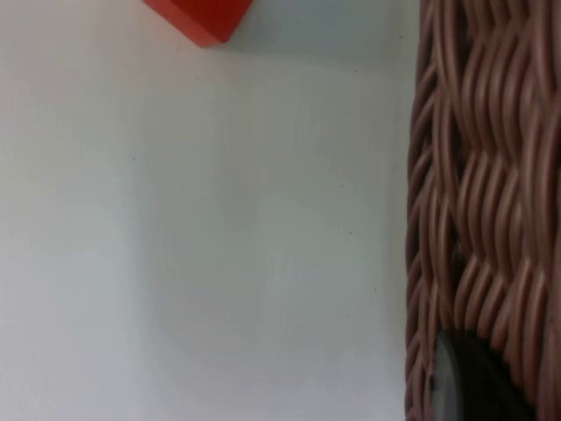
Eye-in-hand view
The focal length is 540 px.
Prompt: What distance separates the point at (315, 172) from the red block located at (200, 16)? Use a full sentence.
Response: From the point at (315, 172) to the red block located at (200, 16) it is 8.4 cm.

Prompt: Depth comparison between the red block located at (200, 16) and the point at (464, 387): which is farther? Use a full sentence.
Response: Between the red block located at (200, 16) and the point at (464, 387), the greater distance from the camera belongs to the red block located at (200, 16).

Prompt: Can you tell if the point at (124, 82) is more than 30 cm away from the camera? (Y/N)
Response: N

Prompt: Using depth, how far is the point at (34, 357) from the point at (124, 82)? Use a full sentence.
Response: The point at (34, 357) and the point at (124, 82) are 10.7 cm apart.

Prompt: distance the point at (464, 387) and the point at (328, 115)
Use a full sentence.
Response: Taking depth into account, the point at (464, 387) and the point at (328, 115) are 13.6 cm apart.

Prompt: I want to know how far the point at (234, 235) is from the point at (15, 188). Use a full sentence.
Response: A string stretched from the point at (234, 235) to the point at (15, 188) would measure 8.2 cm.

